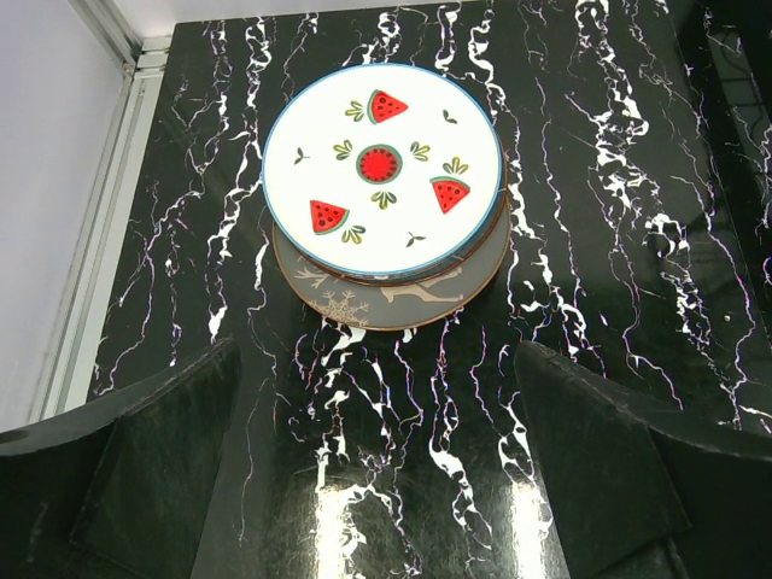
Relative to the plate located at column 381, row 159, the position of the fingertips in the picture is lower.
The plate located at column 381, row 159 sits 302 mm from the gripper's fingertips.
